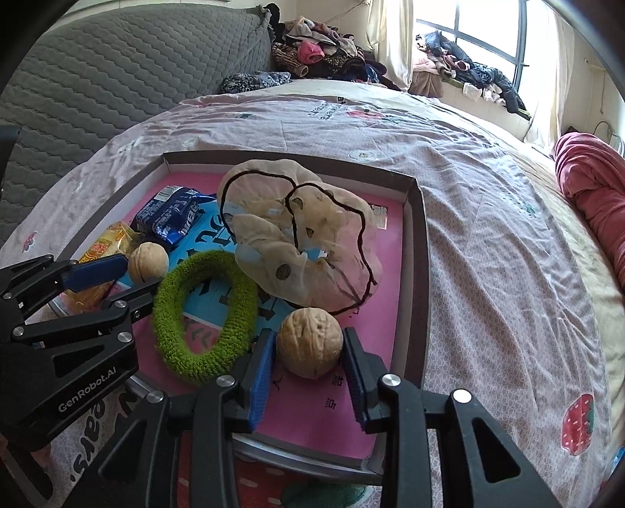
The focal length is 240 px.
Query: what depth is the spot at pixel (450,181) at
Roughly is fine.
Result: 24 centimetres or so.
Query: quick q: the spot at pixel (275,439) under 22 centimetres from the cam?
Result: Yes
Query: Which has more distance from the camera: the spot at pixel (394,325) or the spot at pixel (118,281)?
Result: The spot at pixel (118,281), it's more distant.
Query: Could you estimate how far the spot at pixel (355,390) is from the camera? Roughly is fine.
Result: The camera is 8 centimetres from the spot at pixel (355,390).
Query: Need depth of the spot at pixel (347,404) from the camera. Roughly is fine.
Result: Depth: 11 centimetres.
